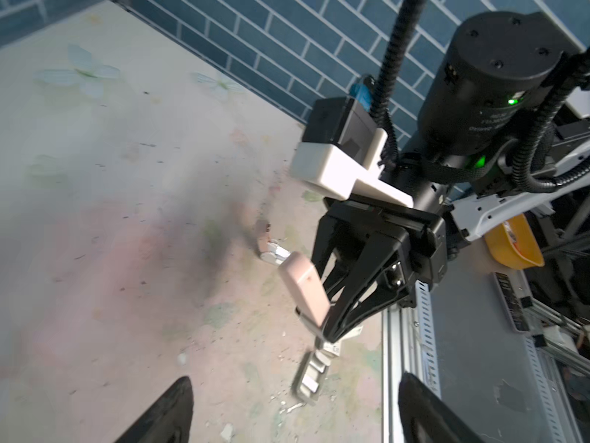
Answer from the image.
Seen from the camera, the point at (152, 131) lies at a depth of 0.42 m.
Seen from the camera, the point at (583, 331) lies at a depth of 0.75 m.
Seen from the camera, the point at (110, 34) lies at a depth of 0.49 m.
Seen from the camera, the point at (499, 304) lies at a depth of 0.65 m.
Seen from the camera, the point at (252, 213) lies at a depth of 0.43 m.
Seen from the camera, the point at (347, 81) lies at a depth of 0.61 m.
